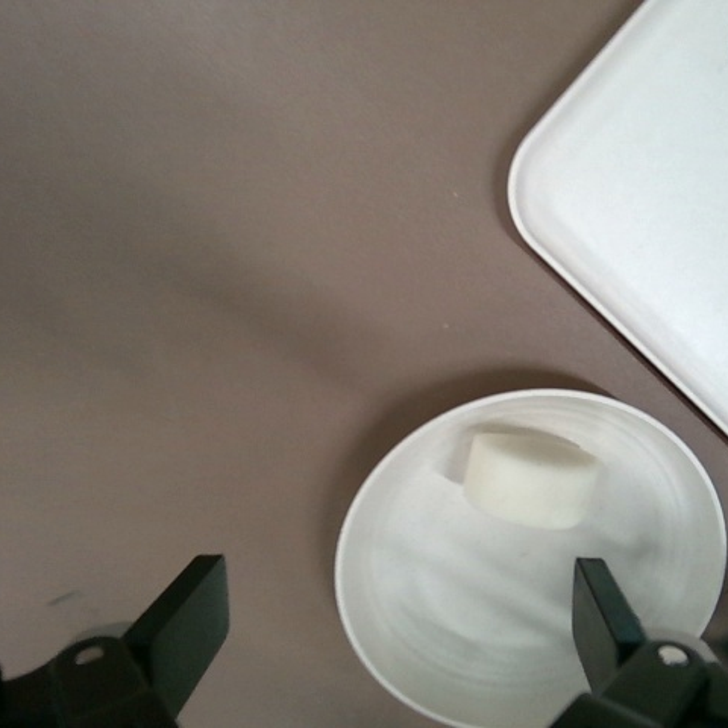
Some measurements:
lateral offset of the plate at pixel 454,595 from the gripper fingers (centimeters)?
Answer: 1.9 to the right
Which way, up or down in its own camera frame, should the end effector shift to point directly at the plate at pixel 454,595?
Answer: down
